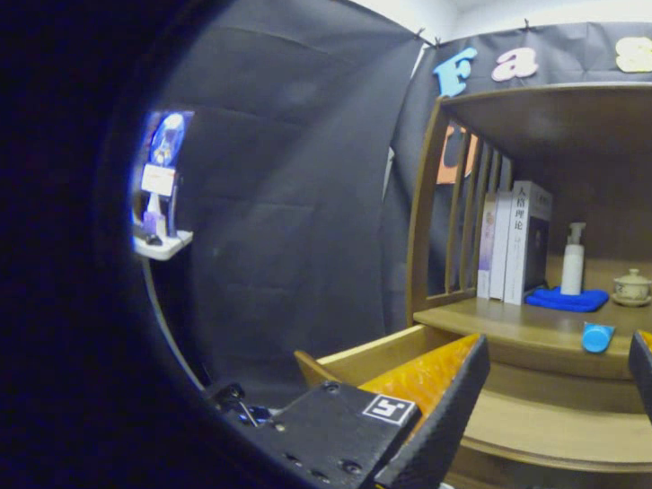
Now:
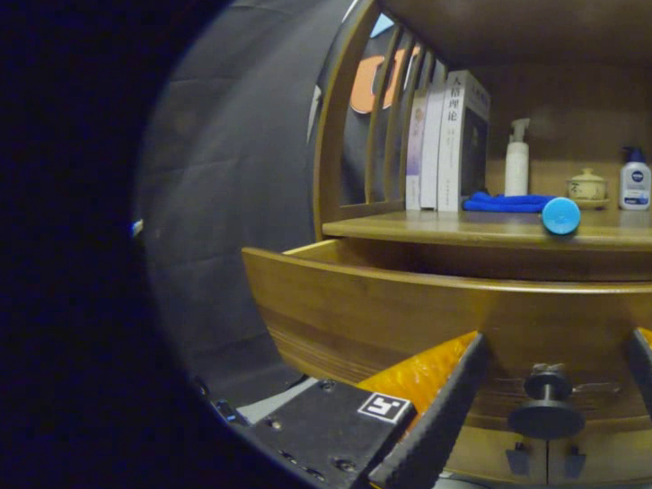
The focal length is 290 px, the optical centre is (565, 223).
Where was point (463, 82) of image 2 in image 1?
[528, 192]
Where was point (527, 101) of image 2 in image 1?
[585, 200]
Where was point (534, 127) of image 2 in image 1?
[591, 223]
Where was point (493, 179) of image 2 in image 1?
[552, 273]
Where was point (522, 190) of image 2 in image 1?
[576, 288]
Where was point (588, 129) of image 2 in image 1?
[638, 231]
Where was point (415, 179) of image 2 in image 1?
[485, 274]
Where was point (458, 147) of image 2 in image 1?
[523, 253]
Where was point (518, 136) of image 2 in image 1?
[575, 238]
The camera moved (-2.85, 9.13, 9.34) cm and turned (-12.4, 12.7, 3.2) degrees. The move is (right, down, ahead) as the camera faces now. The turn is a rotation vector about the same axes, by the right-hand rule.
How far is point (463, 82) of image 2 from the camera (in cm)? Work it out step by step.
Same point in image 1: (528, 192)
Lens distortion: too large to triangulate
Depth ≈ 38.9 cm
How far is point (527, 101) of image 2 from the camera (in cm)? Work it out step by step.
Same point in image 1: (585, 200)
Lens distortion: too large to triangulate
Depth ≈ 54.5 cm
